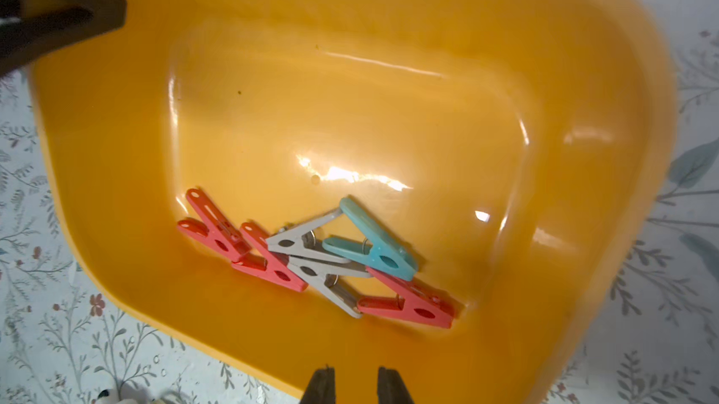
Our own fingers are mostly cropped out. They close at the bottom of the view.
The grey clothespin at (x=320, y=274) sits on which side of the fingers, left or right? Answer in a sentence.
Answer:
The side of the gripper that the grey clothespin at (x=320, y=274) is on is the left.
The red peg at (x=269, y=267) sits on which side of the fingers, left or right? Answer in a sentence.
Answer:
The side of the gripper that the red peg at (x=269, y=267) is on is the left.
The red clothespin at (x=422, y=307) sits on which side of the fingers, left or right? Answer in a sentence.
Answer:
The side of the gripper that the red clothespin at (x=422, y=307) is on is the right.
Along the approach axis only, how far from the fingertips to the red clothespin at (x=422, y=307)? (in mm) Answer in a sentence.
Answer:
Counting only the direction the gripper points, the red clothespin at (x=422, y=307) is ahead of the jaw tips by 65 mm.
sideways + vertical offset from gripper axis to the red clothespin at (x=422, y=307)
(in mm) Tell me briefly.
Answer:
Shift 38 mm right and 25 mm down.
